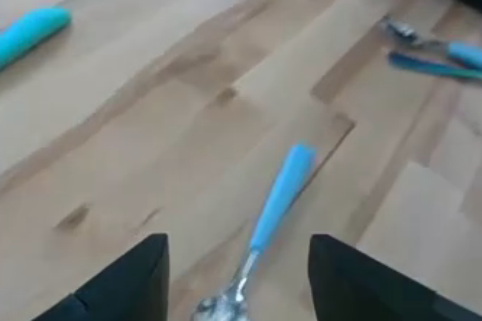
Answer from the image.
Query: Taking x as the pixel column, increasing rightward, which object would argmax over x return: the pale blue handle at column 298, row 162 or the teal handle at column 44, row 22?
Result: the pale blue handle
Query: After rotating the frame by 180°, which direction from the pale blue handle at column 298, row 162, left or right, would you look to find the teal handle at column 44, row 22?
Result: right
